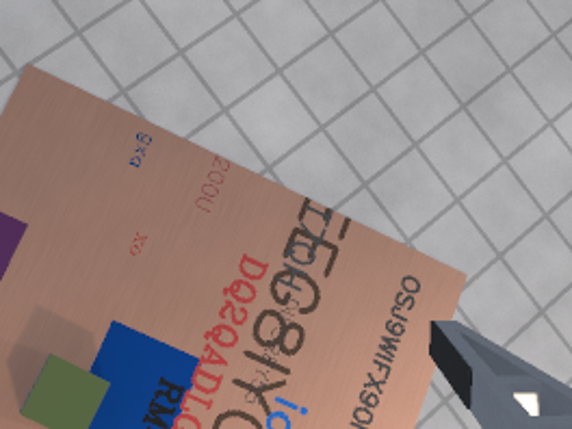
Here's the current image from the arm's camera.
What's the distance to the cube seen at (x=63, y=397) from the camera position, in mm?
359 mm
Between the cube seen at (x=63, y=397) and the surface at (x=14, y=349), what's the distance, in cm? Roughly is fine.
4 cm
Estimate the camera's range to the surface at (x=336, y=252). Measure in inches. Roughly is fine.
17 in
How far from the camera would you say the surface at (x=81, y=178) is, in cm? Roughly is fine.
40 cm
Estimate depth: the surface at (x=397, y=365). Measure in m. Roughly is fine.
0.43 m
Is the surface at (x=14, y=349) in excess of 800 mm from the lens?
no
